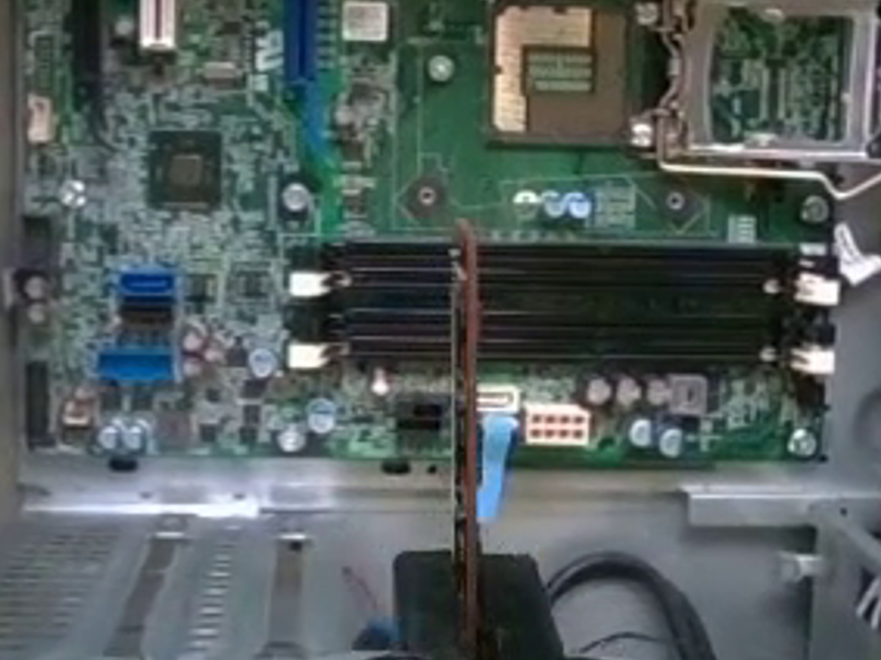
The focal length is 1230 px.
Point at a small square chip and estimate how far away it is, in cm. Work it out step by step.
Position in the image: (185, 157)
Opposite edges: (183, 132), (183, 210)
Size in pixels = 210 − 132 = 78 px
Physical size ≈ 2.3 cm
Distance from the camera = focal length × physical size / size in pixels = 1230 × 2.3 / 78 = 36.3 cm
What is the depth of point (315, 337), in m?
0.358
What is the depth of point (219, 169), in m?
0.364
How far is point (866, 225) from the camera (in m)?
0.384
